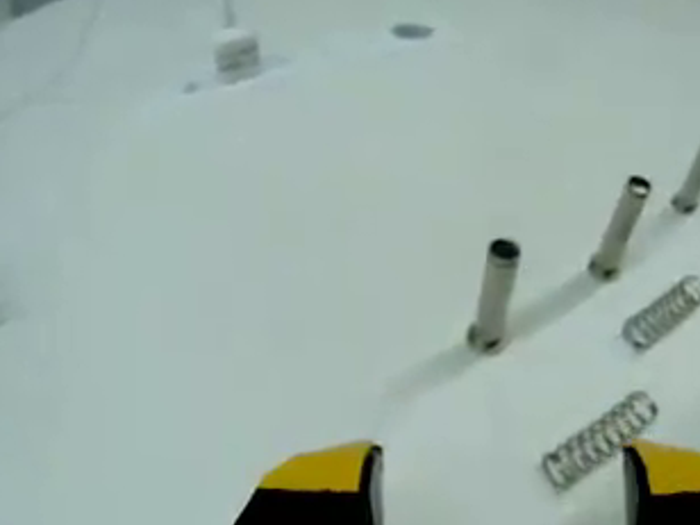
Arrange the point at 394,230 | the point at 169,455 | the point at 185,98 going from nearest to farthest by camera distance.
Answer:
the point at 169,455, the point at 394,230, the point at 185,98

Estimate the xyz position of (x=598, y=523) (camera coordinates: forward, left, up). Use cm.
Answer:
(14.1, -8.2, -9.9)

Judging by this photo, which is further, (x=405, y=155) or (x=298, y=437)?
(x=405, y=155)

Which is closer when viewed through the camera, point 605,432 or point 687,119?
point 605,432

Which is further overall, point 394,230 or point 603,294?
point 394,230

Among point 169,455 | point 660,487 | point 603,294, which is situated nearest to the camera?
point 660,487

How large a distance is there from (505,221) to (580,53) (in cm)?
26.3

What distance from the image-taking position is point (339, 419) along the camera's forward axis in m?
0.184

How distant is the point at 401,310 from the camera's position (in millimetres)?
215

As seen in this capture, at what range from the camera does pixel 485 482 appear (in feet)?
0.524

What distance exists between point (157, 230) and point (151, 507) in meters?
0.151

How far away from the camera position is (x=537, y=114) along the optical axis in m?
0.315

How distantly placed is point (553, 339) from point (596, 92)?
0.250 meters

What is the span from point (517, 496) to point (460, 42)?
15.09 inches

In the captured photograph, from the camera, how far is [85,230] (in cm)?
26.7

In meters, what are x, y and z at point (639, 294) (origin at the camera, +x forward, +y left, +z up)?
(0.205, -0.140, -0.018)

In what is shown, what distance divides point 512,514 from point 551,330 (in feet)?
0.283

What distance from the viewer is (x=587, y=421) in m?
0.169

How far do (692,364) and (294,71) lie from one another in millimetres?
350

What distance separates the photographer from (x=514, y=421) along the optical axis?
17.4cm

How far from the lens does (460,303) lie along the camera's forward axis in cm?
21.5

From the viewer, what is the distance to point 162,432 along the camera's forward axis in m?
0.184

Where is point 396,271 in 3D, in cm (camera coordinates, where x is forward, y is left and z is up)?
(23.0, -2.2, -0.4)
